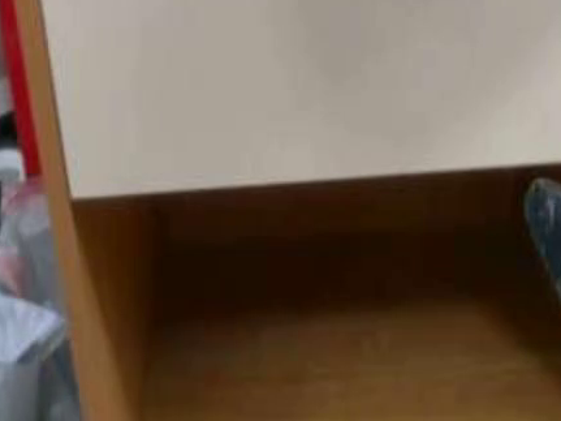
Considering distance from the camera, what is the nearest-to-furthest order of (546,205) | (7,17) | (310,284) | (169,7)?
(546,205), (169,7), (310,284), (7,17)

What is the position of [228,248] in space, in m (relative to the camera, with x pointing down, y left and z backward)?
(0.030, 0.058, -0.688)

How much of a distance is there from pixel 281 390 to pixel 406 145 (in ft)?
0.85

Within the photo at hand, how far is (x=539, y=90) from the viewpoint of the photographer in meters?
0.32

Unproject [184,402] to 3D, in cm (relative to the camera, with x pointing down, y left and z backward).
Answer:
(11.9, 8.1, -52.9)

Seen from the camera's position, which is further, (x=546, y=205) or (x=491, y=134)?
(x=491, y=134)

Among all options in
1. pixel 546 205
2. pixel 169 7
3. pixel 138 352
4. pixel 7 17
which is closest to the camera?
pixel 546 205

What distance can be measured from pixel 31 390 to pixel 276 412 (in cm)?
19.5

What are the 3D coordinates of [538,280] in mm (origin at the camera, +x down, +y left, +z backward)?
(49, -241, -639)

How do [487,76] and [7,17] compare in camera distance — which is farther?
[7,17]

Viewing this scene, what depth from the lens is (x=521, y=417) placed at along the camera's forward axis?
520mm

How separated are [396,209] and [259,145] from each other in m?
0.40

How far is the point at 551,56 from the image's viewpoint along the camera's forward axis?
31.7 centimetres

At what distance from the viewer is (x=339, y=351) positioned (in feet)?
1.88

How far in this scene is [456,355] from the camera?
570mm

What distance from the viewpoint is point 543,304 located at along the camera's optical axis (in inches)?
24.21

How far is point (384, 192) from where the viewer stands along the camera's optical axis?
693mm

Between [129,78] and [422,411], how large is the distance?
333 mm

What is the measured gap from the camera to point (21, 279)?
1.890 feet

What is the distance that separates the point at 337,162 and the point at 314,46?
1.93 inches

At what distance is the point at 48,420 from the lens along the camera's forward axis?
1.680 feet

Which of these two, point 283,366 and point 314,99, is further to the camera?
point 283,366

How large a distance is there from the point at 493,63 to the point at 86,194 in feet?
0.69
